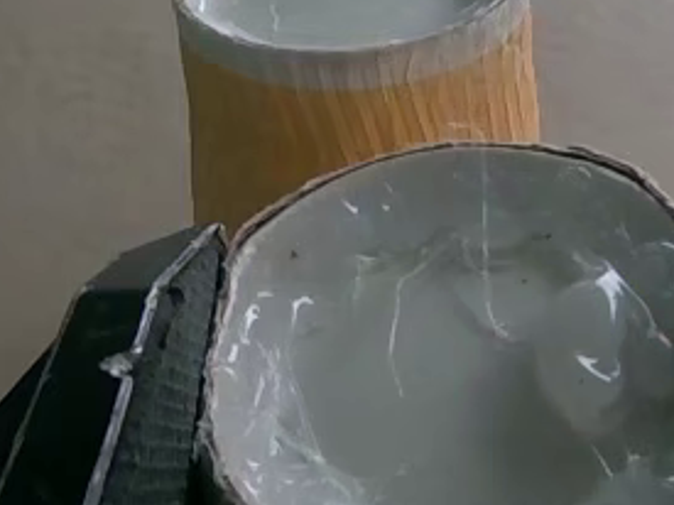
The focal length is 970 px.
Could you estimate how far pixel (x=251, y=317) is from the camera? Spell it out.
Answer: Four inches.
Looking at this photo, would you say pixel (x=417, y=77) is nearer to the camera than pixel (x=165, y=315)?
Answer: Nope.
What's the depth to pixel (x=498, y=251)? Spell it out.
Answer: Four inches.
Could you tell me how far apart pixel (x=390, y=226) and pixel (x=165, y=315) really are? Spell it out.
Answer: One inch.
